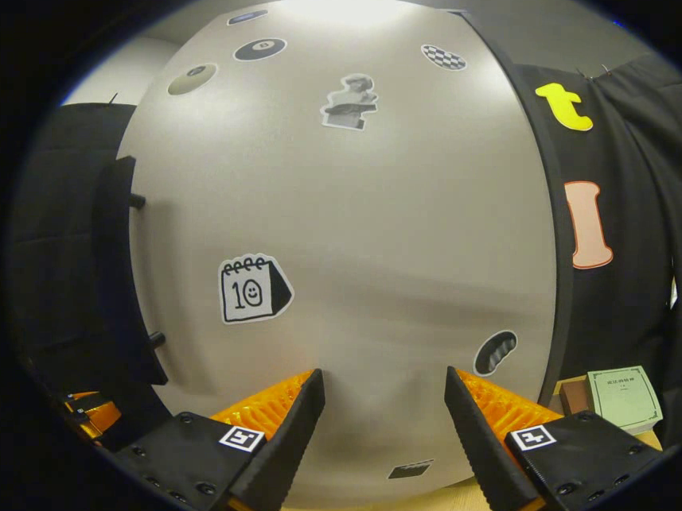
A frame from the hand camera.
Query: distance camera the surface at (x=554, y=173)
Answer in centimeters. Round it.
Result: approximately 15 centimeters
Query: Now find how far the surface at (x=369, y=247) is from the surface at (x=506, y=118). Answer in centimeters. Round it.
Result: approximately 19 centimeters
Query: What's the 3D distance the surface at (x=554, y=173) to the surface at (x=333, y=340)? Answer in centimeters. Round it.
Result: approximately 23 centimeters
